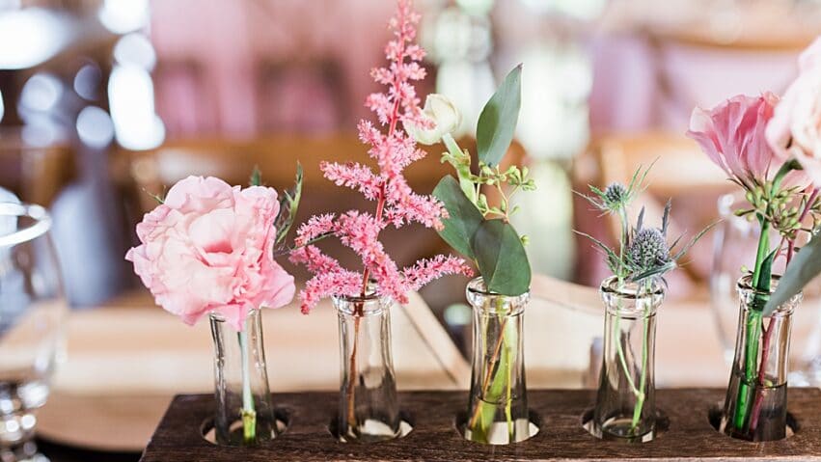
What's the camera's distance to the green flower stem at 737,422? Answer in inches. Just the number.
23.8
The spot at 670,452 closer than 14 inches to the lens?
No
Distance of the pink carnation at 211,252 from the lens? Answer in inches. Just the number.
21.0
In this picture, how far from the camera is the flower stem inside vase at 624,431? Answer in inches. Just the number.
23.7
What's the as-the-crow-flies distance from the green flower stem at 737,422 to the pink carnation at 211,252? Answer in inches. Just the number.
8.7
